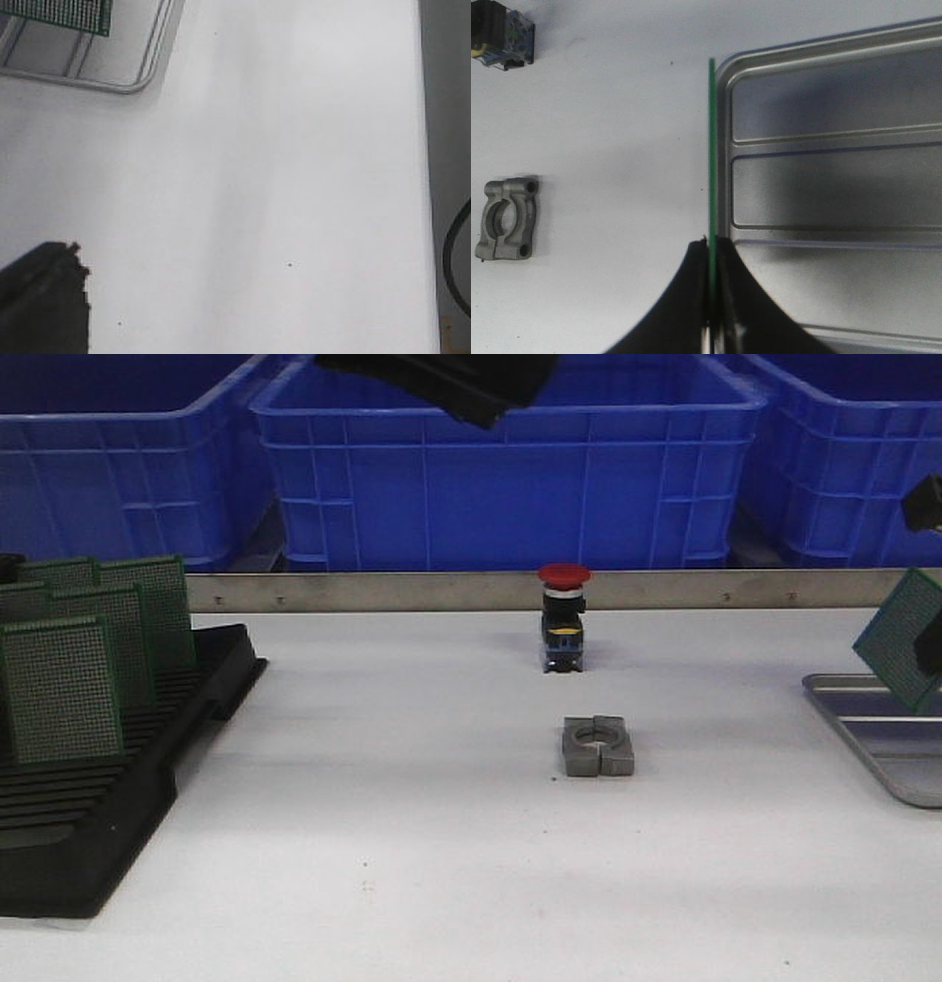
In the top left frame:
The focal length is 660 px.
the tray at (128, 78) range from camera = 0.430 meters
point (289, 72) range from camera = 0.444 meters
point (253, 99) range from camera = 0.429 meters
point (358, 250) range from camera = 0.376 meters
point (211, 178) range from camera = 0.396 meters
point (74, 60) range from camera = 0.434 meters
